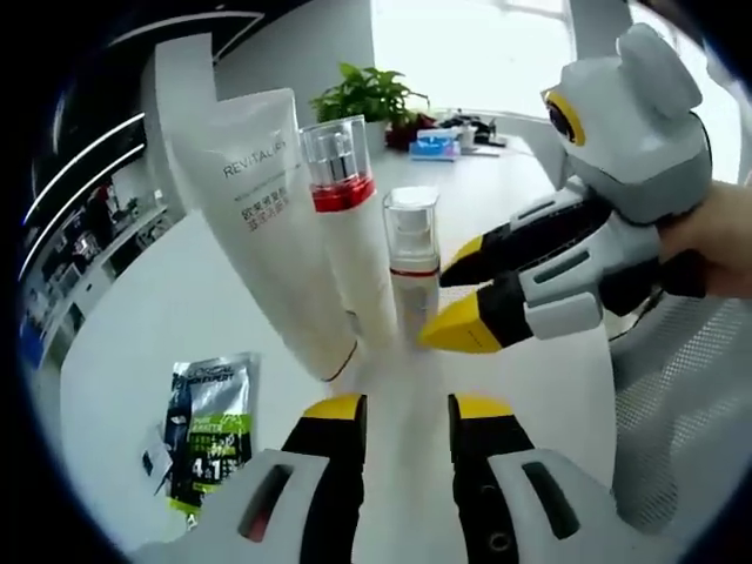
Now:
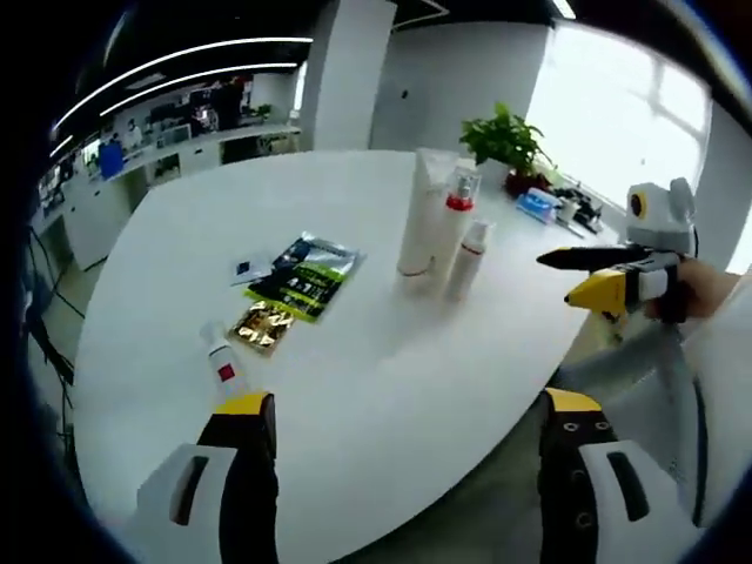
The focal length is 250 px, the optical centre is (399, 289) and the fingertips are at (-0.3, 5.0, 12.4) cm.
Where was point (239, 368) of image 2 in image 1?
out of view
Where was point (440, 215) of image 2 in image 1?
[312, 238]
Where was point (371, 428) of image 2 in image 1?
out of view
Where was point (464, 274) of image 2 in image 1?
[422, 315]
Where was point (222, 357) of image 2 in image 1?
out of view
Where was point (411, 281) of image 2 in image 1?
[344, 376]
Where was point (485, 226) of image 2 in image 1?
[423, 210]
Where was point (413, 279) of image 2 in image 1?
[344, 372]
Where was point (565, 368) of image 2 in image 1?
[620, 348]
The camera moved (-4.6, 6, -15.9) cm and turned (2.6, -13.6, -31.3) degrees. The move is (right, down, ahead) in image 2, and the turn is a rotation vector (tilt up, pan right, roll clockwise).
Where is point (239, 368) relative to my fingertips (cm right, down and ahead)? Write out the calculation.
Same point in image 1: out of view, so can't triangulate
Estimated depth ≈ 18.1 cm
Right of the camera ≈ -14.3 cm
Down from the camera ≈ 7.0 cm
Offset = (right, down, depth) - fingertips = (-14.3, 7.0, 18.1) - (-0.3, 5.0, 12.4) = (-14.0, 2.0, 5.7) cm
Between the fingers? no
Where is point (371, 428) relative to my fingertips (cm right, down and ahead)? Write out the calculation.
Same point in image 1: out of view, so can't triangulate
Estimated depth ≈ 19.2 cm
Right of the camera ≈ -2.4 cm
Down from the camera ≈ 12.0 cm
Offset = (right, down, depth) - fingertips = (-2.4, 12.0, 19.2) - (-0.3, 5.0, 12.4) = (-2.1, 7.0, 6.8) cm
Between the fingers? no
